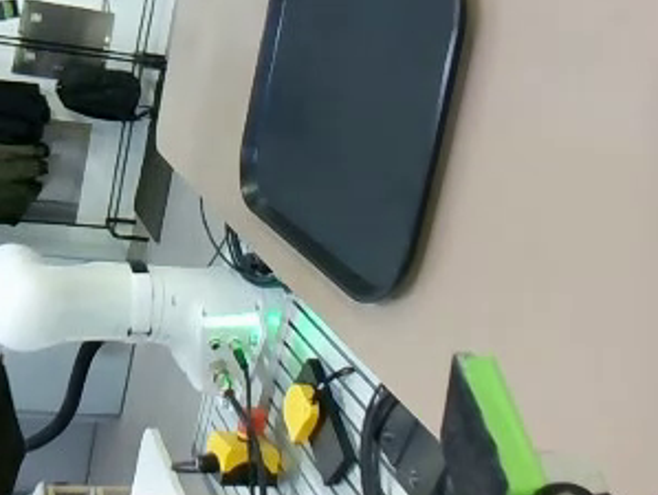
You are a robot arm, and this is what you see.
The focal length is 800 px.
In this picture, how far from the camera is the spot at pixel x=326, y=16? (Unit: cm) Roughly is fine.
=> 70 cm.
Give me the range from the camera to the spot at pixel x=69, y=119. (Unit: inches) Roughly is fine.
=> 170 in.
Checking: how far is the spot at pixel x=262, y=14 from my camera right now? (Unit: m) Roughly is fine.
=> 0.84 m.
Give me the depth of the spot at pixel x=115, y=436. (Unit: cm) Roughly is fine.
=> 464 cm.
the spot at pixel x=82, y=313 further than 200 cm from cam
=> No.
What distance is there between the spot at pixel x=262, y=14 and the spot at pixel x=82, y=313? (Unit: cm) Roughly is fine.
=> 44 cm.
